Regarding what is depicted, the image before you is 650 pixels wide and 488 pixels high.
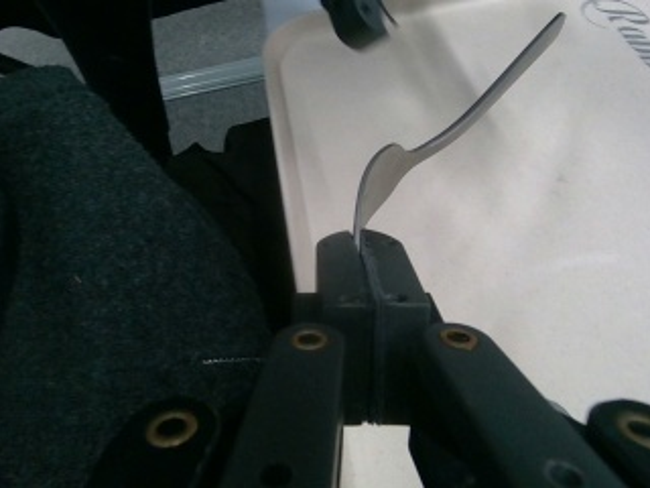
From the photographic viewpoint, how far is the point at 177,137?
44.23 inches

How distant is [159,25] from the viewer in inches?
51.86

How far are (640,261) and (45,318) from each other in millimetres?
268

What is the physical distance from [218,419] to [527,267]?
0.171 m

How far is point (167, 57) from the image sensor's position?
1.250 meters

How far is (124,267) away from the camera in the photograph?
0.213 m

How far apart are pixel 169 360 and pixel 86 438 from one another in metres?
0.045

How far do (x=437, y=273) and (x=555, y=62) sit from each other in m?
0.153

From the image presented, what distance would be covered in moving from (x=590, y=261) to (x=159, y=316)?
19.5 centimetres

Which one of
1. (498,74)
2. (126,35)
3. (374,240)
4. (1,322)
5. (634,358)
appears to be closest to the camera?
(374,240)

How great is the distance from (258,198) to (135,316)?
131mm

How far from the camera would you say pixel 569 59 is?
0.253 metres

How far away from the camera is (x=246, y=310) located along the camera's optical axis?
8.67 inches

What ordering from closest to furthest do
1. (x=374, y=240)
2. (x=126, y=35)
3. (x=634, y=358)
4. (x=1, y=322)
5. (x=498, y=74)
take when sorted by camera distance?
(x=374, y=240)
(x=634, y=358)
(x=1, y=322)
(x=498, y=74)
(x=126, y=35)

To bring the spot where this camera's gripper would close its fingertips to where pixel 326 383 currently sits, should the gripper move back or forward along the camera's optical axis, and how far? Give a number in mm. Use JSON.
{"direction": "back", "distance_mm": 50}

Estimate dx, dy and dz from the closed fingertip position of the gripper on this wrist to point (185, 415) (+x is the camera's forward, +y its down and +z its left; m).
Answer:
(-0.054, 0.016, 0.025)

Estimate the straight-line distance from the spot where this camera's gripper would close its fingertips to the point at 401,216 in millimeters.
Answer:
107

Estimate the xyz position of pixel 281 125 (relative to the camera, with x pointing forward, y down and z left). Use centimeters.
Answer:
(24.3, -6.5, 2.4)

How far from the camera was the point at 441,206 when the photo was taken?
0.213 meters

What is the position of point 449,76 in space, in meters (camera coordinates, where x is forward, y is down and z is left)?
(0.256, -0.097, -0.072)

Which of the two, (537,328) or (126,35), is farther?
(126,35)

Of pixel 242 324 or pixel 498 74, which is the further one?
pixel 498 74

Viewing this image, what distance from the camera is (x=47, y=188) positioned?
0.221m

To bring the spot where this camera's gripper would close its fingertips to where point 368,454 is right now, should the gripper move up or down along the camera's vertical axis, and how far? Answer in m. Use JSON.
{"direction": "down", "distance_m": 0.072}

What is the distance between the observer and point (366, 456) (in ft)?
0.539

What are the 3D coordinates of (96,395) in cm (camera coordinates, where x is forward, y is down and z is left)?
(19.2, 6.7, 10.1)

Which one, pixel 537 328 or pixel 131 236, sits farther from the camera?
pixel 131 236
